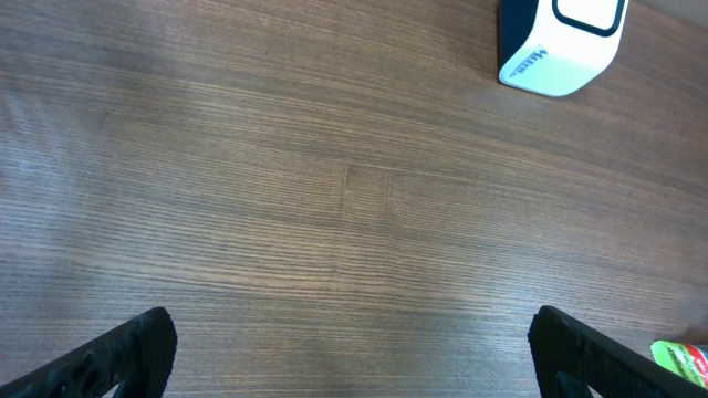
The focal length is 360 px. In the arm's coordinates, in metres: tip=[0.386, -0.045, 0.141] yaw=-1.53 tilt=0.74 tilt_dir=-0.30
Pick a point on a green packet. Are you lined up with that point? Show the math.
Green packet: pixel (679, 357)
Going straight down, the gripper lands at: (285, 302)
Error right in the picture ≈ 0.350 m
Error up in the picture ≈ -0.050 m
Picture right, in the arm's axes = (cos(yaw), sin(yaw)) = (cos(-1.53), sin(-1.53)) = (0.041, -0.999)
Picture up, in the arm's axes = (-sin(yaw), cos(yaw)) = (0.999, 0.041)
Move = error right · picture right + error up · picture up = 0.350 · (0.041, -0.999) + (-0.050) · (0.999, 0.041) = (-0.036, -0.352) m
Target = tip + move = (0.386, -0.045) + (-0.036, -0.352) = (0.350, -0.397) m
Distance to move = √((-0.036)² + (-0.352)²) = 0.354 m
Lined up (within 0.02 m)? 0.354 ≥ 0.02, so no
